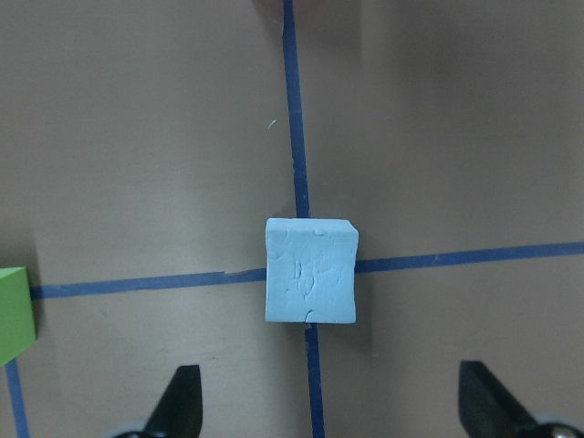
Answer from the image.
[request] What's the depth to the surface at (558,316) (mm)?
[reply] Around 336 mm.
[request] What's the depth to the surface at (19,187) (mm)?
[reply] Around 316 mm.
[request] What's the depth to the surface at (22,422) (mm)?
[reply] Around 339 mm.
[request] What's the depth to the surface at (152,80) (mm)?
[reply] Around 308 mm.
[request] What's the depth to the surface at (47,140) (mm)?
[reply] Around 312 mm.
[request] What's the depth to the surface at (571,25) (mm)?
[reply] Around 306 mm.
